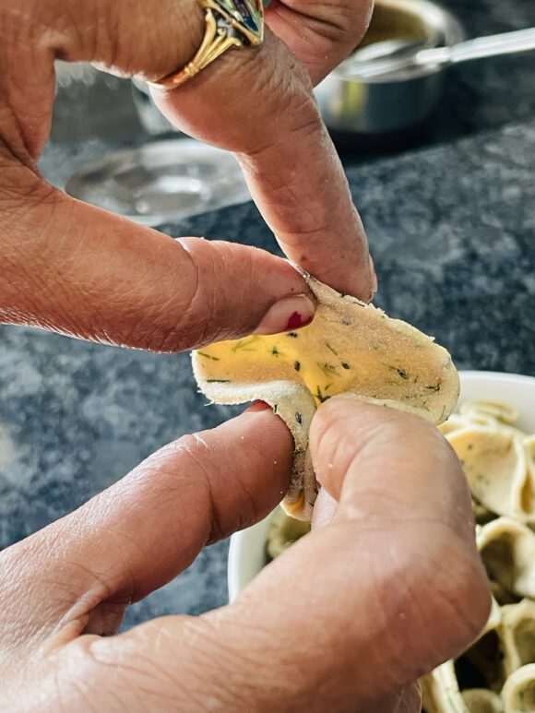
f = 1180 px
width (the piece of dough located at x=331, y=372): 2.0 in.
